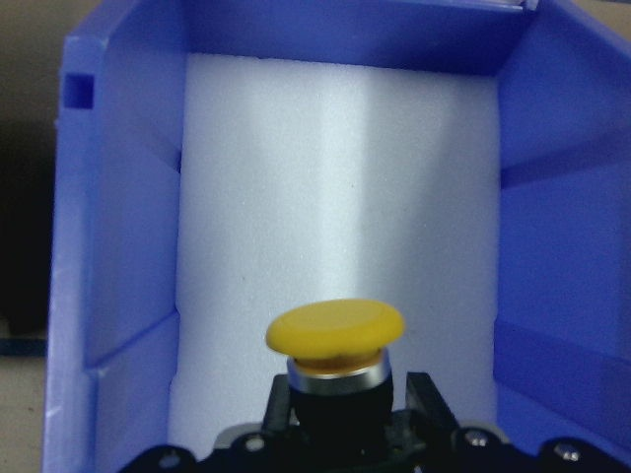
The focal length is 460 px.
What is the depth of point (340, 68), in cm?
25.3
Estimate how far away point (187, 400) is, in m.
0.238
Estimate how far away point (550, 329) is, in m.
0.209
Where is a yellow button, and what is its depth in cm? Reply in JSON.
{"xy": [342, 327], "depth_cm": 13.9}
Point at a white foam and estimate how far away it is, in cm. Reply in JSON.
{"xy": [338, 181], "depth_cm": 25.1}
